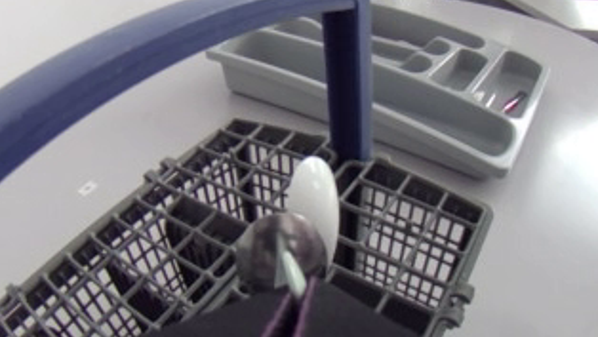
measured depth of the point at x=463, y=174: 15.0 inches
extra depth of the point at x=172, y=69 over the point at x=539, y=118: 5.2 inches
the point at x=216, y=113 distance to camera: 19.1 inches
estimated depth of the point at x=225, y=46: 19.7 inches
sensor-to-point at x=187, y=44 distance: 3.5 inches
est. distance the point at x=539, y=118 to the point at x=463, y=174: 6.7 inches
